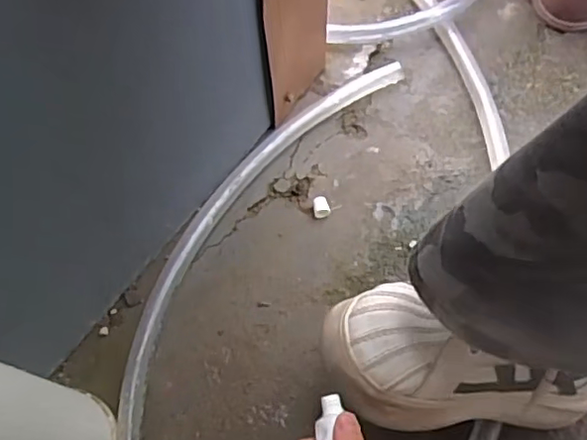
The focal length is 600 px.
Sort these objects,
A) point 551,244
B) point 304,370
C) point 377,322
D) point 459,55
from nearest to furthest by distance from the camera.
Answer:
point 551,244
point 377,322
point 304,370
point 459,55

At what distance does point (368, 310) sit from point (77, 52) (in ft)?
1.16

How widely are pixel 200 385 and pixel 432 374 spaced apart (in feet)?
0.78

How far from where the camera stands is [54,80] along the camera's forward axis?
0.56 meters

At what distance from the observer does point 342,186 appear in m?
0.67

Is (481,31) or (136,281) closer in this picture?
(136,281)

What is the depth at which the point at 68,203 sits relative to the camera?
600 millimetres

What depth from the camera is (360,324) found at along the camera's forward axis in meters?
0.44

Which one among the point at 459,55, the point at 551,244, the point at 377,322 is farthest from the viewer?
the point at 459,55

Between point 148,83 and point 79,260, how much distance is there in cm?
19.1

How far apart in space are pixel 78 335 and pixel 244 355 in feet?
0.55

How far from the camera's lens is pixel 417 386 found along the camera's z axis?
438 millimetres

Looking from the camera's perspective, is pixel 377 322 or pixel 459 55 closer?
pixel 377 322

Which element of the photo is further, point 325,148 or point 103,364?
point 325,148

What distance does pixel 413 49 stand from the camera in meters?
0.75

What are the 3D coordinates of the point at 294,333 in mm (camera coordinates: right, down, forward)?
(1, 112, 589)

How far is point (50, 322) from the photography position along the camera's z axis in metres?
0.59

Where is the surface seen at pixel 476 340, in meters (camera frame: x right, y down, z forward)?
(0.118, 0.077, 0.383)

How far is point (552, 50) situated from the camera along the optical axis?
2.432ft

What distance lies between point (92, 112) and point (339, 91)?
0.929ft

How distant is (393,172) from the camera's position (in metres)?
0.67

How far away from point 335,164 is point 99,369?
331 mm

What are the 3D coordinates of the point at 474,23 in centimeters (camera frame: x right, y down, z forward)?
(23.4, -25.4, 77.0)
